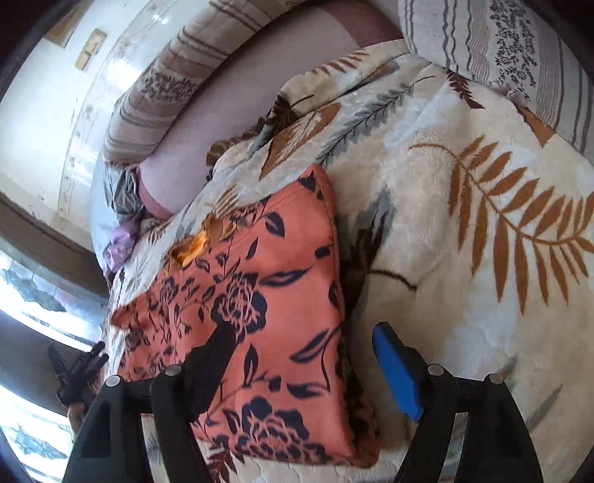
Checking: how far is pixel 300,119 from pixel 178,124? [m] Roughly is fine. 0.30 meters
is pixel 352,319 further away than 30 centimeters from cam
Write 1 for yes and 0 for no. 0
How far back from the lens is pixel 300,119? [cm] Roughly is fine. 33 centimeters
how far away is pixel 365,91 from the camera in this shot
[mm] 266 millimeters
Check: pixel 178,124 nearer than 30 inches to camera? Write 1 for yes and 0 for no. 1
